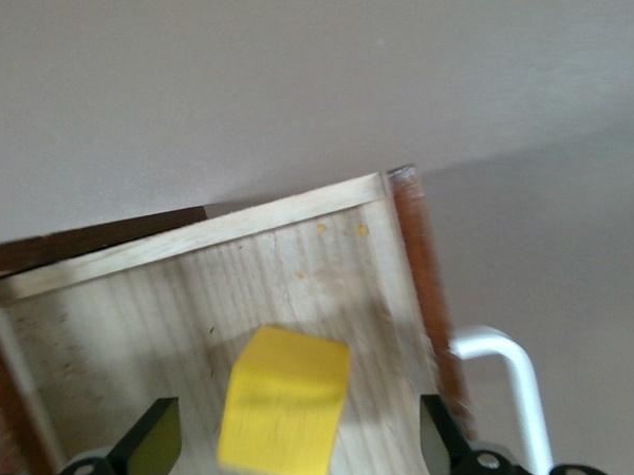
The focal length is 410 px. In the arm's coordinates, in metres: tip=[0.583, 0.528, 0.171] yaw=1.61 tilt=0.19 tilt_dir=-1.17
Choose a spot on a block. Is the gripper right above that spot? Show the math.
Block: at (285, 405)
Spot straight below the gripper: (301, 403)
Gap right in the image ≈ -0.002 m
Gap up in the image ≈ 0.008 m
Image right, in the arm's axes = (cos(yaw), sin(yaw)) = (cos(1.61), sin(1.61)) = (-0.039, 0.999)
Image up, in the arm's axes = (-sin(yaw), cos(yaw)) = (-0.999, -0.039)
Move = gap right × image right + gap up × image up = -0.002 × (-0.039, 0.999) + 0.008 × (-0.999, -0.039) = (-0.008, -0.002) m
New position = tip + move = (0.583, 0.528) + (-0.008, -0.002) = (0.575, 0.526) m
Length of the move = √((-0.008)² + (-0.002)²) = 0.008 m
Lined up (within 0.02 m)? 0.008 < 0.02, so yes
